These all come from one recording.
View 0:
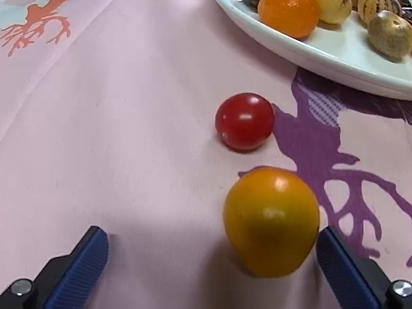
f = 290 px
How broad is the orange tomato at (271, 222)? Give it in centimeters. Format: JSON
{"answer_cm": 3.6}
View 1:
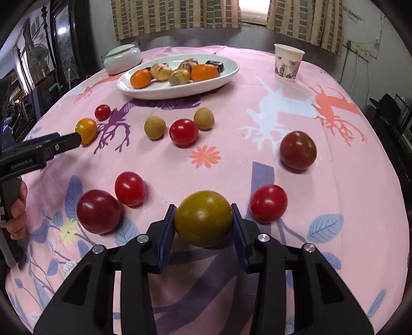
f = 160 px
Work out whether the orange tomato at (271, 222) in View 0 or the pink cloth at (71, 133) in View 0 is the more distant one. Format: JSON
{"answer": "pink cloth"}
